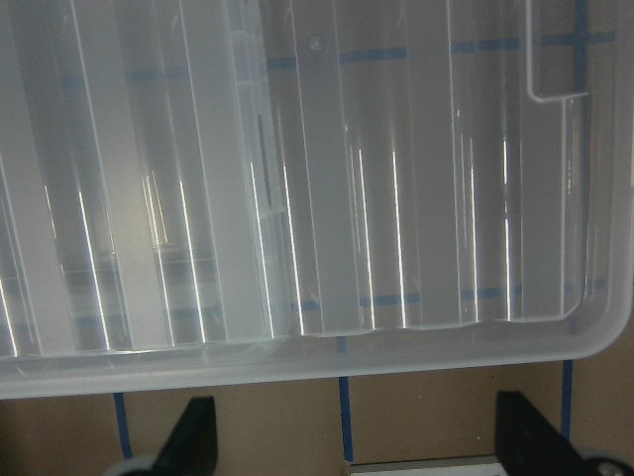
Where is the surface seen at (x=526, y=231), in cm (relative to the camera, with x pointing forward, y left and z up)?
(27.0, -12.2, 0.4)

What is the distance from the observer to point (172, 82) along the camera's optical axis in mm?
268

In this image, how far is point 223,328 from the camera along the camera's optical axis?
0.29 m

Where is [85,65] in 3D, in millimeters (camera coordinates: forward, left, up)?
(269, 136, 101)

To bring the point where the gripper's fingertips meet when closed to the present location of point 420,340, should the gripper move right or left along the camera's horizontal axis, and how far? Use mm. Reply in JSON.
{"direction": "right", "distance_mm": 50}

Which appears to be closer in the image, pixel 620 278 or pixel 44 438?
pixel 620 278

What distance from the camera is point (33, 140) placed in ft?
0.92

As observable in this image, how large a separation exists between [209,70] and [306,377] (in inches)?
7.47

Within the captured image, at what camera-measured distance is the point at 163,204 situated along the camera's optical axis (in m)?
0.28

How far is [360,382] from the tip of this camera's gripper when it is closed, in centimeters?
35.0

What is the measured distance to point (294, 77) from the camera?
0.863 ft

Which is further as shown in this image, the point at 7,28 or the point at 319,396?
the point at 319,396

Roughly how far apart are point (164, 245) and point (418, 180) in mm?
160

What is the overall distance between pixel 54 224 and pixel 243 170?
126mm

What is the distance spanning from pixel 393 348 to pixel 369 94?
0.15 meters

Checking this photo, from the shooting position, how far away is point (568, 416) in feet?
1.65

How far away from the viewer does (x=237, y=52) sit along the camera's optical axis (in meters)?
0.26

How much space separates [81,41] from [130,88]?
0.04 meters

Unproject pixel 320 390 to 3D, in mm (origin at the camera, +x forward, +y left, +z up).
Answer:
(497, -2, -164)

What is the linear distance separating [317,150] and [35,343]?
225 mm

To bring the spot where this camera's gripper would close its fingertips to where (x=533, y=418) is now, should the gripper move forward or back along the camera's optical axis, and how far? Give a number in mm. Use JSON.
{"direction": "back", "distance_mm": 35}

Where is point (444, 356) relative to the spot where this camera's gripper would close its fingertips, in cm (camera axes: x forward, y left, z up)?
(11.4, -6.3, -1.3)

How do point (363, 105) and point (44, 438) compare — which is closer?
point (363, 105)

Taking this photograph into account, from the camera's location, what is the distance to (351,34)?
0.839 feet

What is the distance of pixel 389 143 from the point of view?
0.874 ft
